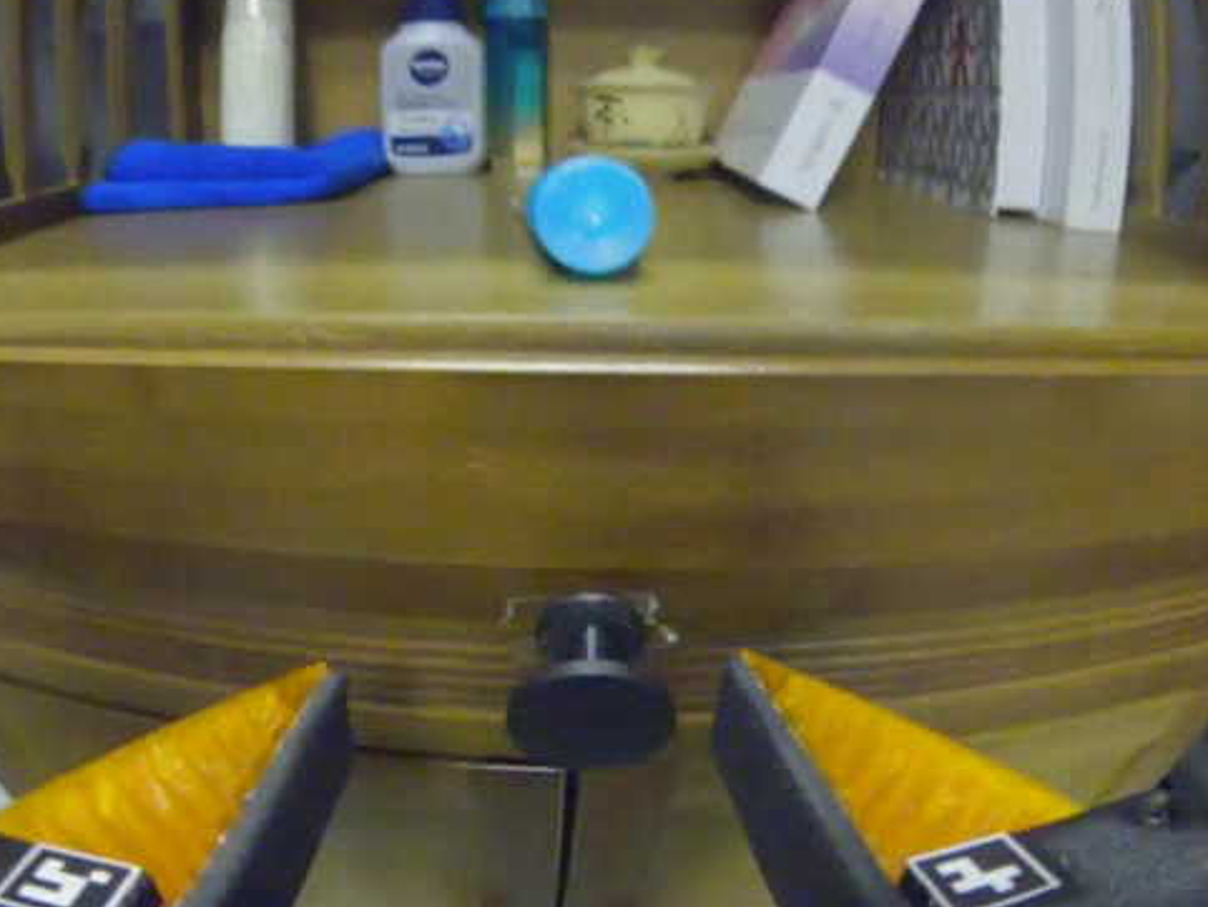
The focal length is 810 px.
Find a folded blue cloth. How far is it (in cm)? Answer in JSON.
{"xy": [232, 169], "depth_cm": 37.0}
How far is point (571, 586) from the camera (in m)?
0.179
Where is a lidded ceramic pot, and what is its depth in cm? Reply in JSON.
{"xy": [644, 101], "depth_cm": 40.2}
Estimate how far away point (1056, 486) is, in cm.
16.2
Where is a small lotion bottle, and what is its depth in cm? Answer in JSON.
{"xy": [433, 96], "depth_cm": 44.7}
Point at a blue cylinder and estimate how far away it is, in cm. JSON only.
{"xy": [593, 209], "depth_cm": 19.4}
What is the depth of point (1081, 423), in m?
0.155
